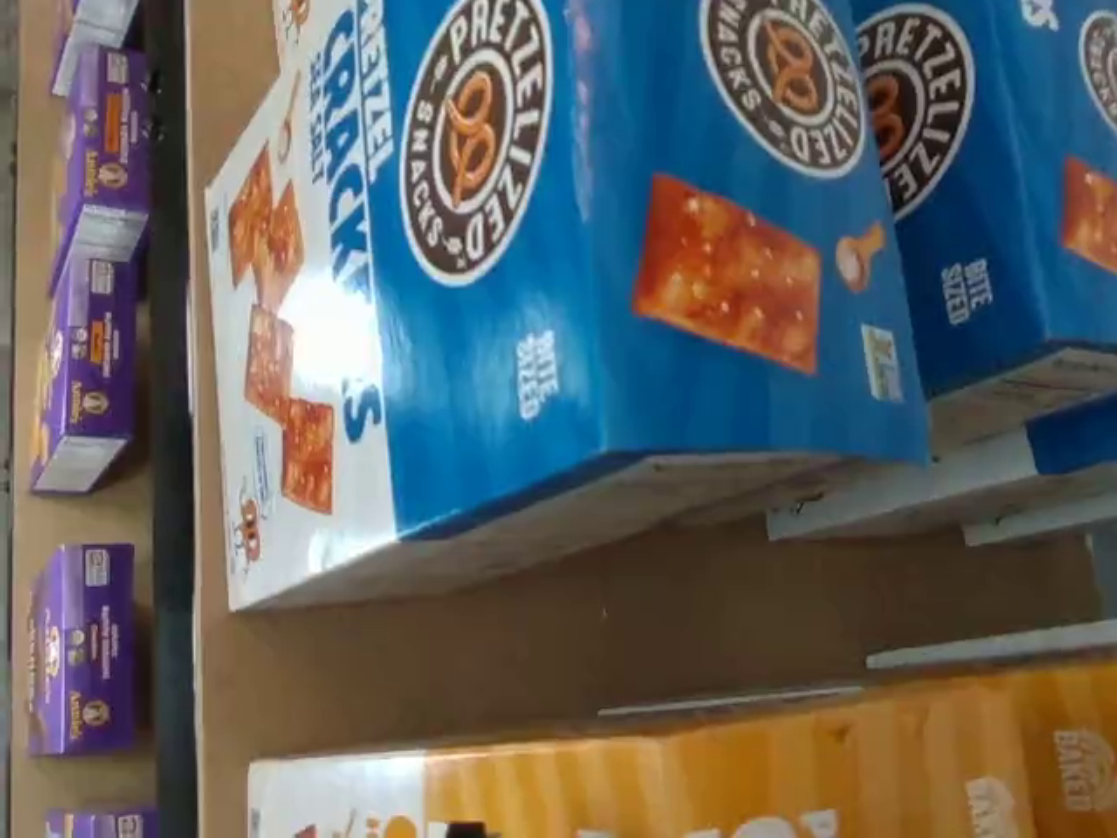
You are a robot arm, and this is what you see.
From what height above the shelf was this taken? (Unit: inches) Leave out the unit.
13.2
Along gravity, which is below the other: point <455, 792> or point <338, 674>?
point <338, 674>
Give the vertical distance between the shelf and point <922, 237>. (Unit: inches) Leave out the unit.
7.2
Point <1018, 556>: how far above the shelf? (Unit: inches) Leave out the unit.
0.0
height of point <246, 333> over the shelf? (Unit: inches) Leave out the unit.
1.7
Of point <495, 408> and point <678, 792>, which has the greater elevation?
point <678, 792>
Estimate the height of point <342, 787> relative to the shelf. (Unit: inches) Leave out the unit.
3.3
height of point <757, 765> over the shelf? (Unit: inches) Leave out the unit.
8.6
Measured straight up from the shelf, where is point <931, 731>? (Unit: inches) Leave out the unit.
8.6
